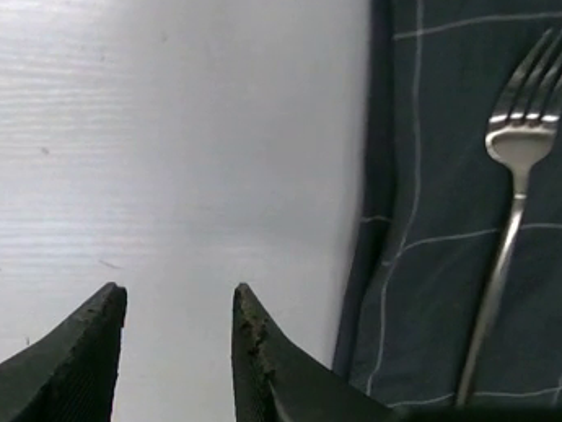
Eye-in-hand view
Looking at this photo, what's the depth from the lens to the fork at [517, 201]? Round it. Around 0.27 m.
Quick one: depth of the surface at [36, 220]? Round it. Around 0.25 m.
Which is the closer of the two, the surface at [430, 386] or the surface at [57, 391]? The surface at [57, 391].
